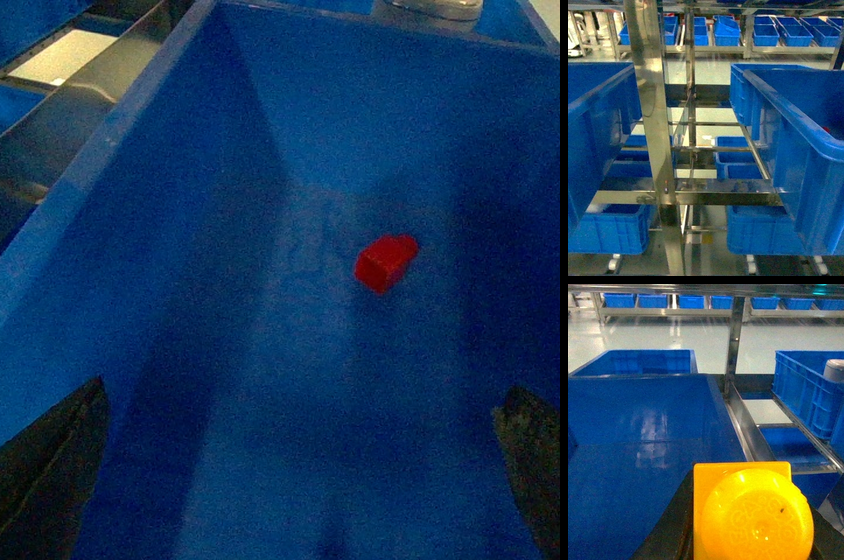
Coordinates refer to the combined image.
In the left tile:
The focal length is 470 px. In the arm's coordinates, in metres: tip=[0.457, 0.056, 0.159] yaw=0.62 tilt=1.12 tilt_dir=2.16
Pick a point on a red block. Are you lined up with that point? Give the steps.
Red block: pixel (385, 260)
Going straight down, the gripper lands at: (255, 528)
Gap right in the image ≈ 0.107 m
Gap up in the image ≈ 0.209 m
Image right, in the arm's axes = (cos(yaw), sin(yaw)) = (cos(0.62), sin(0.62)) = (0.814, 0.581)
Image up, in the arm's axes = (-sin(yaw), cos(yaw)) = (-0.581, 0.814)
Move = gap right × image right + gap up × image up = 0.107 × (0.814, 0.581) + 0.209 × (-0.581, 0.814) = (-0.034, 0.232) m
Goal = tip + move = (0.457, 0.056) + (-0.034, 0.232) = (0.423, 0.288) m
Length of the move = √((-0.034)² + 0.232²) = 0.234 m
Lined up (within 0.02 m)? 0.234 ≥ 0.02, so no
